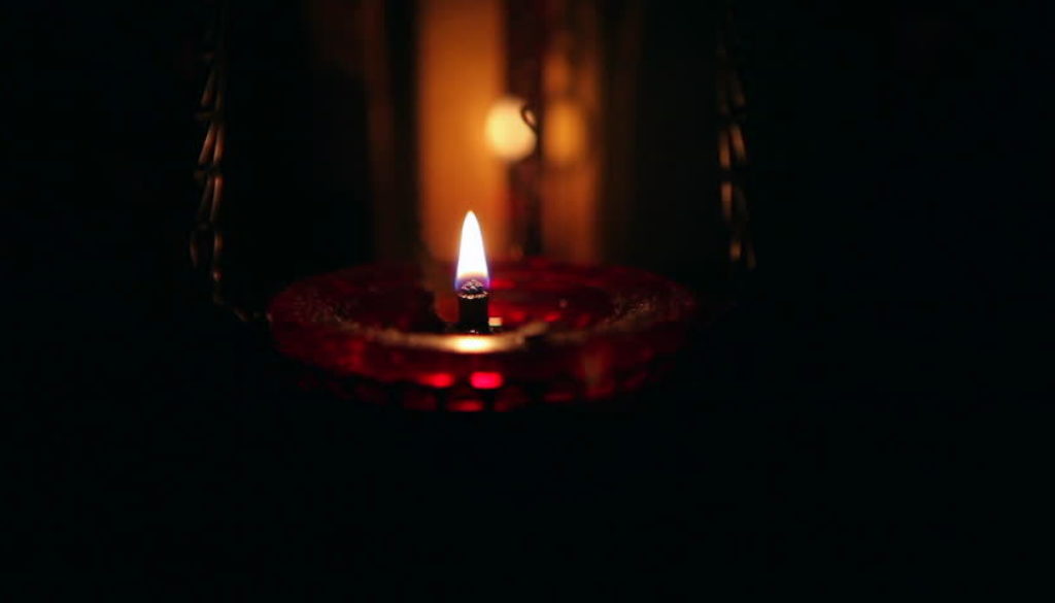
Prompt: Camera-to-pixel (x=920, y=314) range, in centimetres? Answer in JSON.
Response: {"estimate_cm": 53.7}

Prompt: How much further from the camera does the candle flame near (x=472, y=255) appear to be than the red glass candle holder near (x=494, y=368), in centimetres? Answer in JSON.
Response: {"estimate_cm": 6.2}

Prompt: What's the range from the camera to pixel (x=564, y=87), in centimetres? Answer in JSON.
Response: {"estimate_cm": 56.6}

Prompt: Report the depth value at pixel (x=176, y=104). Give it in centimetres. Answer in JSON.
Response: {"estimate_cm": 52.0}

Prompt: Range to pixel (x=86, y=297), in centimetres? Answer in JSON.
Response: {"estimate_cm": 51.8}

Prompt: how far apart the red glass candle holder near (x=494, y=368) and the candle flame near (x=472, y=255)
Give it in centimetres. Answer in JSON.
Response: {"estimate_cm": 6.8}

